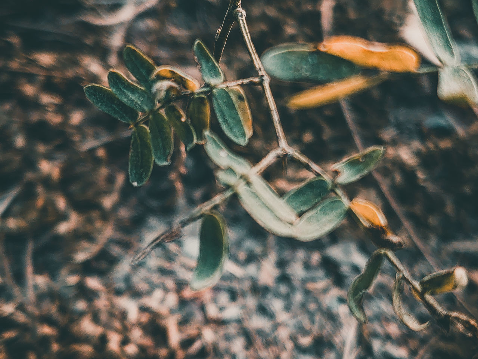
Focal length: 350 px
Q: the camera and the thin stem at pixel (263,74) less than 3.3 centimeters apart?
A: No
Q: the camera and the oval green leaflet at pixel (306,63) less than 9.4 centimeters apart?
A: Yes
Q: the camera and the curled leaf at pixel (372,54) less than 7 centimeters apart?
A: Yes
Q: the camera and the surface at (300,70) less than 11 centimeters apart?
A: Yes
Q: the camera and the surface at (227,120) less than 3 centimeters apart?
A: No
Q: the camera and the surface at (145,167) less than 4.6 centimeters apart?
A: No
